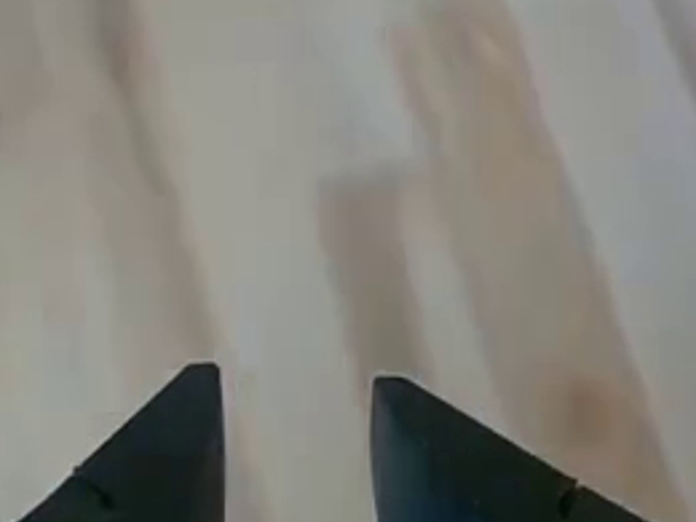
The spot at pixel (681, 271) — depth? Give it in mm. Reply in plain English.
Somewhere near 298 mm.

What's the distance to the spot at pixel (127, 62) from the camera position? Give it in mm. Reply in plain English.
Estimated at 345 mm.

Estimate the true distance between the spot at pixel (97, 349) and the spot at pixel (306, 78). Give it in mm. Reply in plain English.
About 133 mm apart.

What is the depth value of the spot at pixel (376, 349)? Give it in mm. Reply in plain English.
The camera is 314 mm from the spot at pixel (376, 349).

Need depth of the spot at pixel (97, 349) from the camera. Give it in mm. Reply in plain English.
Somewhere near 334 mm.

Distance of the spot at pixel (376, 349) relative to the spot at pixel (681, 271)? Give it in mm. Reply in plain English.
Estimated: 102 mm.

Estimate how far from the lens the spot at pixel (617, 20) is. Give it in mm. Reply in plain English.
The spot at pixel (617, 20) sits about 310 mm away.

